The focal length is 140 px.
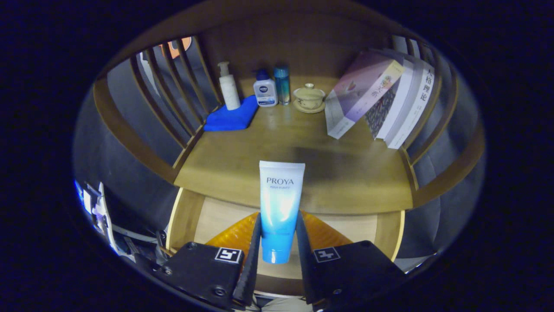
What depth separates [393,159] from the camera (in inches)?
9.48

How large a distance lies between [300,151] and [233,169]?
0.449 feet

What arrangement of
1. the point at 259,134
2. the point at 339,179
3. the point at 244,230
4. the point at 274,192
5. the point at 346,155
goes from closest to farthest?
the point at 244,230
the point at 274,192
the point at 339,179
the point at 346,155
the point at 259,134

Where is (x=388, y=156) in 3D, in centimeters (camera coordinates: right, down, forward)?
(24.8, -0.4, 24.8)

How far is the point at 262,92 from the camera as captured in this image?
13.24 inches

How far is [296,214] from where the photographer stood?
13.0cm

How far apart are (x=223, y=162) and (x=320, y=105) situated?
0.948 feet

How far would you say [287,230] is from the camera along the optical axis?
0.403 ft

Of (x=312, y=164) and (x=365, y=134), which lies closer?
(x=312, y=164)

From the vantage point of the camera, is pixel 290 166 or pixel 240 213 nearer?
pixel 290 166

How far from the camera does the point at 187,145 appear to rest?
0.286 metres

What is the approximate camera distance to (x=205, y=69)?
27.8 cm

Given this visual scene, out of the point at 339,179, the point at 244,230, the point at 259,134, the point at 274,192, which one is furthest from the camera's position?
the point at 259,134

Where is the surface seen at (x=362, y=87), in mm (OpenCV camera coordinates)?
(131, -129, 167)

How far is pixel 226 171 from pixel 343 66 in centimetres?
40.6

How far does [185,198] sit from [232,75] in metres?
0.384

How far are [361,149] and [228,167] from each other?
0.284m

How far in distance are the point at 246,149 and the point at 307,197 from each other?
0.169 metres

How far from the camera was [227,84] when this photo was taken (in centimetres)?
31.1

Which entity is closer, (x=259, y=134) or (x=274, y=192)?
(x=274, y=192)

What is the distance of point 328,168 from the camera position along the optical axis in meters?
0.244

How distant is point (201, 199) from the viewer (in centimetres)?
29.2

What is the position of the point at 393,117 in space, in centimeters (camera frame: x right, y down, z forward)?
(23.5, -9.7, 20.7)
